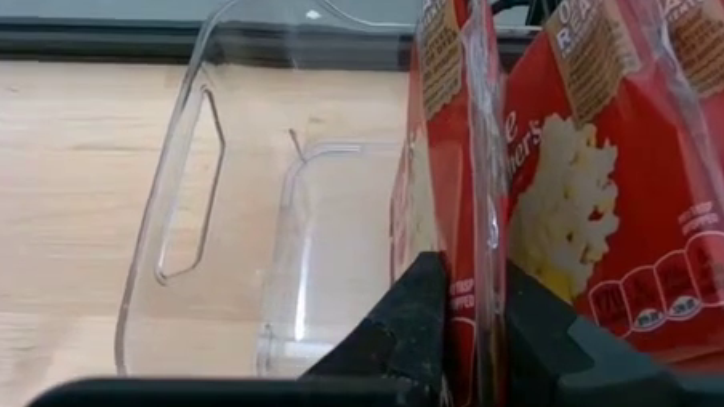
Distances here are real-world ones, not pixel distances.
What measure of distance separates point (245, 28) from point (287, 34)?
0.03m

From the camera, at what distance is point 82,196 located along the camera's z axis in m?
0.29

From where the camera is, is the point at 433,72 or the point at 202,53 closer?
the point at 433,72

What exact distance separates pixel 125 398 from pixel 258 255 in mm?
234

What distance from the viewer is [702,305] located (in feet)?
0.30

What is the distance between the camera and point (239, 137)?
0.30 m

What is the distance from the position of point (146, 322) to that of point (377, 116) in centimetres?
16.0

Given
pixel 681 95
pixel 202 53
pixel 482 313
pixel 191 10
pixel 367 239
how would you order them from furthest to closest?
pixel 191 10, pixel 202 53, pixel 367 239, pixel 681 95, pixel 482 313

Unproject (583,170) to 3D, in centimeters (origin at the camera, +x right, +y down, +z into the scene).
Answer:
(5.3, -0.8, 12.0)

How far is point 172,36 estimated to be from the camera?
31.6cm

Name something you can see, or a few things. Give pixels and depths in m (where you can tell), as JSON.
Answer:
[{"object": "bags", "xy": [718, 165], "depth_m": 0.097}, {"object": "clear plastic bin", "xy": [231, 237]}]

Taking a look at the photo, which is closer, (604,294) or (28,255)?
(604,294)

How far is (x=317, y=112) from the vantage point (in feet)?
1.00

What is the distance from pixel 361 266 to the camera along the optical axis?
0.26m

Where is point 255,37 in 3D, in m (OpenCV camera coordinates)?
(-0.064, -0.100, 0.314)

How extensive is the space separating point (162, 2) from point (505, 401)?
63.69 inches

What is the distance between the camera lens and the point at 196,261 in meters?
0.27

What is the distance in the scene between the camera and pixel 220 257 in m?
0.27
